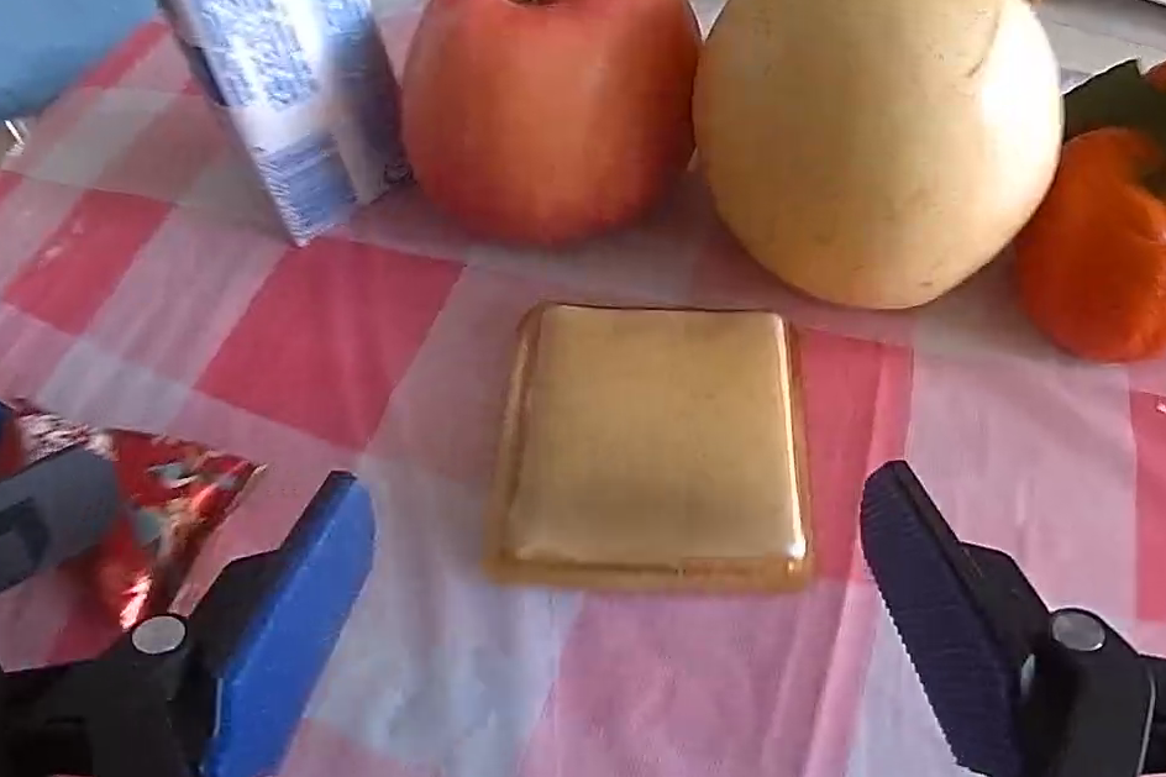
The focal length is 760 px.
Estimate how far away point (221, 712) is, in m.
0.063
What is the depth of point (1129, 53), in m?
0.944
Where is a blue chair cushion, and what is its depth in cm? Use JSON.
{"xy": [46, 10], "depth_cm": 44.0}
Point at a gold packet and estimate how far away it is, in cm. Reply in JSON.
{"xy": [650, 462], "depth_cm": 13.7}
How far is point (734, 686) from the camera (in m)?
0.118
